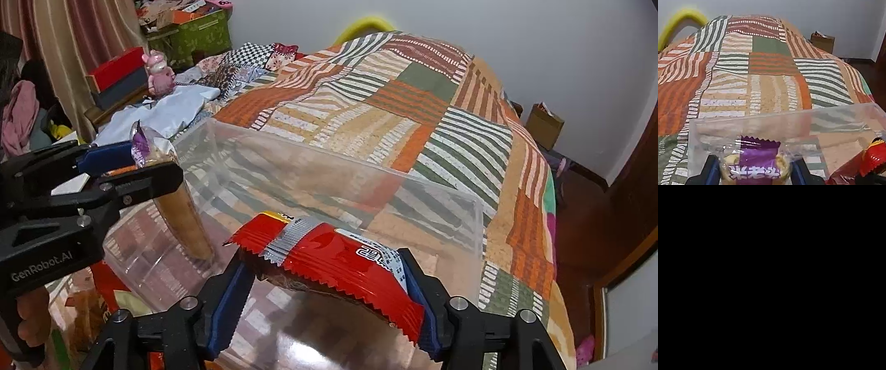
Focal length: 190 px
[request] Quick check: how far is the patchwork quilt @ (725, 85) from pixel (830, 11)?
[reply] 167.4 centimeters
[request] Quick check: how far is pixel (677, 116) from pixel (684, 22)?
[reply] 125.9 centimeters
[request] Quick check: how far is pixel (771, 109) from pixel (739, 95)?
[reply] 5.9 centimeters
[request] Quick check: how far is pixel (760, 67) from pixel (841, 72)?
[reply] 21.5 centimeters
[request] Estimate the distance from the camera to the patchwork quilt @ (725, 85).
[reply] 34.6 centimeters
